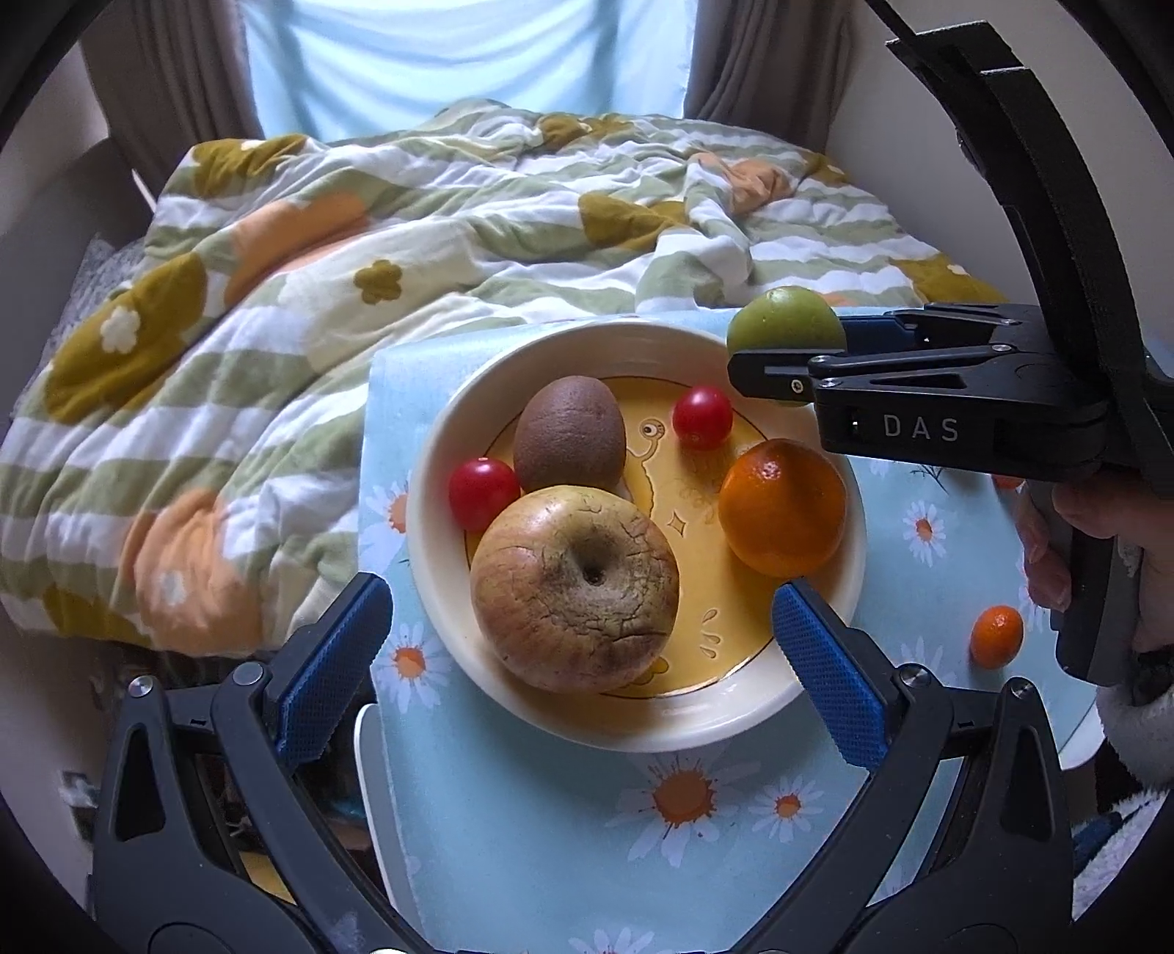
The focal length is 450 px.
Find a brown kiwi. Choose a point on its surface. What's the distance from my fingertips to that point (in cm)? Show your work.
Where the fingertips would meet: pixel (583, 568), depth: about 13.1 cm
Brown kiwi: pixel (569, 439), depth: about 18.5 cm
Ahead = object depth - fingertip depth = 18.5 - 13.1 = 5.4 cm
Right of the fingertips: about -0.6 cm
Down from the fingertips: about -3.9 cm
Total distance = sqrt(ahead^2 + right^2 + down^2) = sqrt(5.4^2 + (-0.6)^2 + (-3.9)^2) = 6.7 cm
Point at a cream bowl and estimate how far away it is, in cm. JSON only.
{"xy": [719, 710], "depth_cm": 14.5}
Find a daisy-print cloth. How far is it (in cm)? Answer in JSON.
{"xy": [499, 826], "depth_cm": 13.6}
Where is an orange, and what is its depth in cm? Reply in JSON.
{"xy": [784, 498], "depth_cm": 16.1}
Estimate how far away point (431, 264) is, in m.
0.54
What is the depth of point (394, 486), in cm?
21.5
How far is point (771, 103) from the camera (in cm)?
100.9
